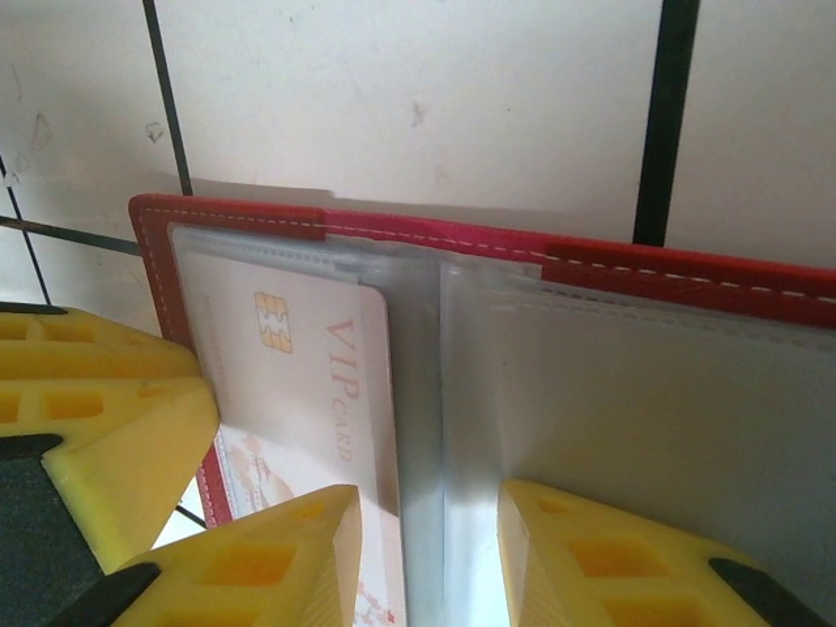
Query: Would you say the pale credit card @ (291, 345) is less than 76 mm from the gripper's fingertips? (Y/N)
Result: Y
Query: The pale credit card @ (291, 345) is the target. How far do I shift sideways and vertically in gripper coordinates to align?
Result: 26 mm left, 24 mm up
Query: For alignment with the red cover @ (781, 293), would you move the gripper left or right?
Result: Right
